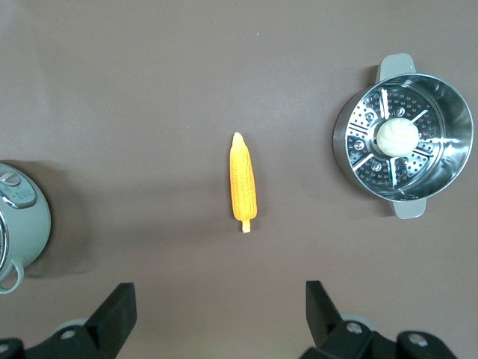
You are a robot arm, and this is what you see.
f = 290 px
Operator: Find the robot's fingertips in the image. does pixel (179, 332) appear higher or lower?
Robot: lower
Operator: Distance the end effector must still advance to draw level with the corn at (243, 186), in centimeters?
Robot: roughly 41.6 cm
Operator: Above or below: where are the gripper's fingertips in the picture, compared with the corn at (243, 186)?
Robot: below
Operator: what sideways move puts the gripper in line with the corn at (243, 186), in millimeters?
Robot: 19 mm to the right
